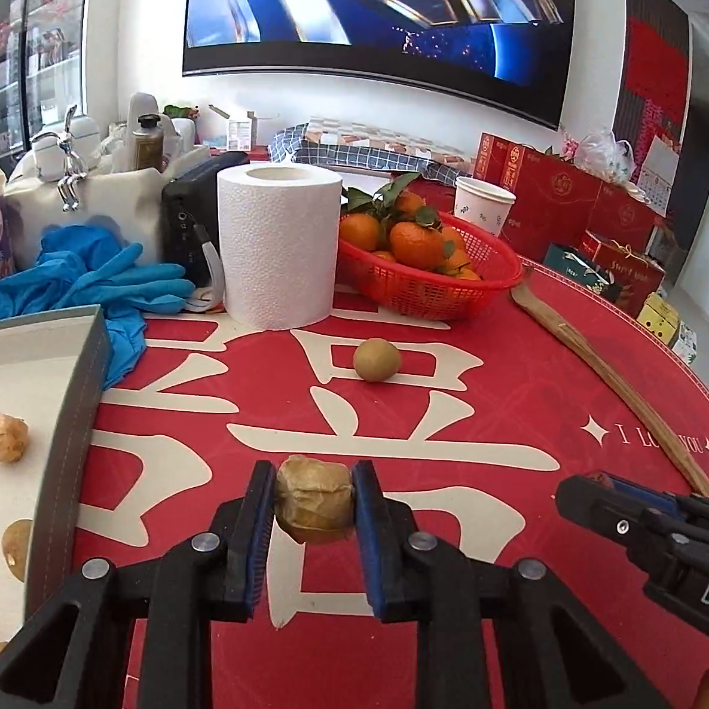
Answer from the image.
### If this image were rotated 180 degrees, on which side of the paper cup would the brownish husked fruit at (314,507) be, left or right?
right

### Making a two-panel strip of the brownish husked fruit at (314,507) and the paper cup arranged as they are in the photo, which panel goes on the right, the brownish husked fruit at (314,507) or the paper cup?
the paper cup

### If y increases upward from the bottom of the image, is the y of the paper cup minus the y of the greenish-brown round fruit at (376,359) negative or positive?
positive

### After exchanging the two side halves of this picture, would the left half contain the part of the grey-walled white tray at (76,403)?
no

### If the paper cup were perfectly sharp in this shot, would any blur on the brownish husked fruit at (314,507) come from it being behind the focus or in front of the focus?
in front of the focus

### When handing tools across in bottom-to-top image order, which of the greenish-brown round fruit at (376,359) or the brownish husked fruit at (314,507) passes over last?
the greenish-brown round fruit

